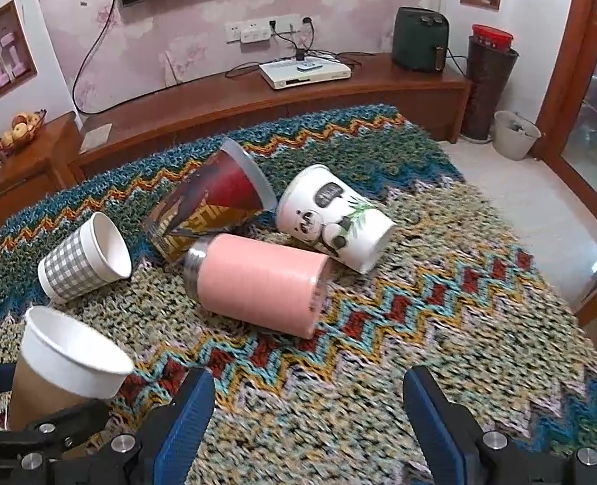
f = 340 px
As for the panda cup at (333, 218) and the pink steel tumbler at (261, 282), the farther away is the panda cup.
Given the red printed cup at (212, 200) and the wooden TV bench at (282, 103), the farther one from the lens is the wooden TV bench.
Measured point to point, the pink steel tumbler at (261, 282) and the checked cup at (84, 264) are 17.3 cm apart.
Measured in 3D, the distance from the wooden TV bench at (282, 103) to point (456, 265) is 106.4 cm.
Of point (271, 434) and the checked cup at (84, 264), the one nearer the lens is point (271, 434).
The z-distance from the camera to the zigzag cloth at (416, 335) is 26.1 cm.
Looking through the camera, point (456, 265) is about 30.2 cm away.
From the viewpoint of this photo, point (515, 123) is 147.2 cm away.
